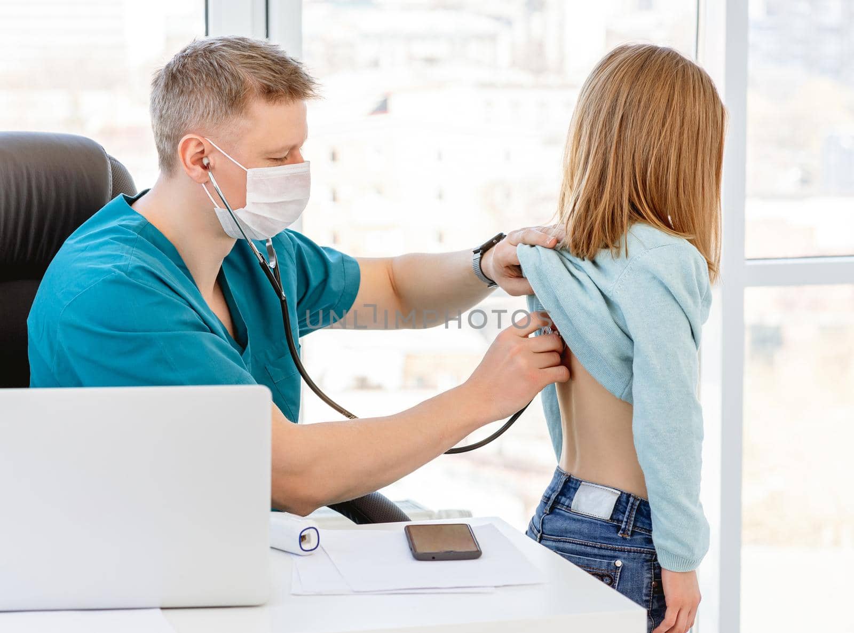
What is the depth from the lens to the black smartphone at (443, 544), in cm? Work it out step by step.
Opposite edges: (408, 544), (478, 542)
Actual span across the view ≈ 8.0 cm
Span in pixels = √((478 − 408)² + (544 − 542)²) = 70 px
Focal length ≈ 2250 px
Distance from the camera = focal length × actual span ÷ span in pixels = 2250 × 8.0 ÷ 70 = 257.1 cm
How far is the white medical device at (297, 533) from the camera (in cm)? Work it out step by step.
Opposite edges: (269, 533), (319, 533)
Actual span across the view ≈ 5.8 cm
Span in pixels = 319 − 269 = 50 px
Distance from the camera = focal length × actual span ÷ span in pixels = 2250 × 5.8 ÷ 50 = 261.0 cm
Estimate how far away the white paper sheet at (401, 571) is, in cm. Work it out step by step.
Opposite edges: (331, 561), (523, 554)
Actual span across the view ≈ 21.6 cm
Span in pixels = √((523 − 331)² + (561 − 554)²) = 192 px
Distance from the camera = focal length × actual span ÷ span in pixels = 2250 × 21.6 ÷ 192 = 253.1 cm
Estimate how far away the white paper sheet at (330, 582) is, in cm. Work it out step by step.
Opposite edges: (291, 585), (493, 586)
Actual span across the view ≈ 22.4 cm
Span in pixels = √((493 − 291)² + (586 − 585)²) = 202 px
Distance from the camera = focal length × actual span ÷ span in pixels = 2250 × 22.4 ÷ 202 = 249.5 cm
